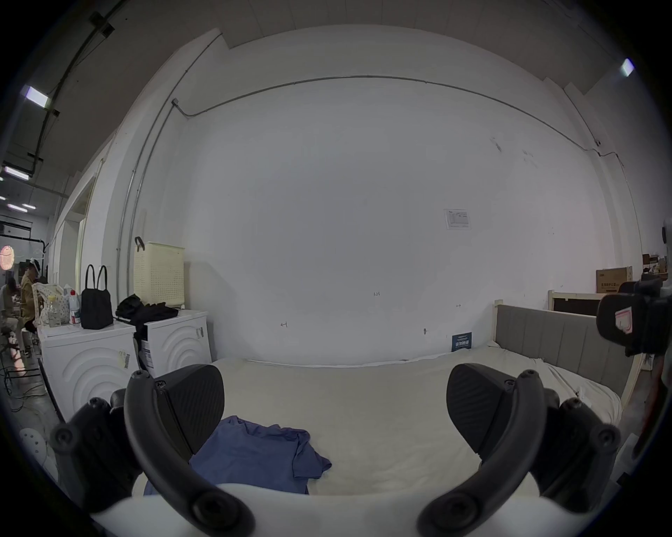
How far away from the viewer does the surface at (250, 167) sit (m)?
It's 1.46 m away.
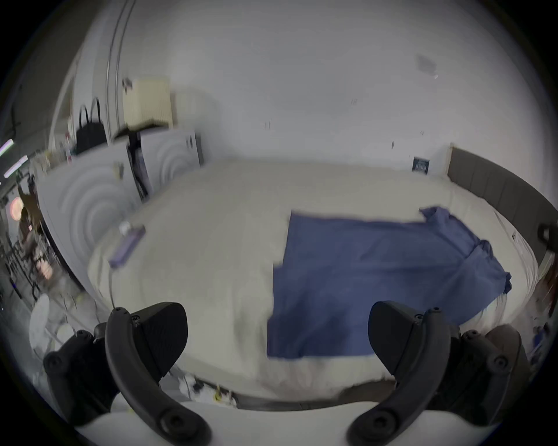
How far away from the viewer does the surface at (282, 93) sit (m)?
It's 0.98 m away.
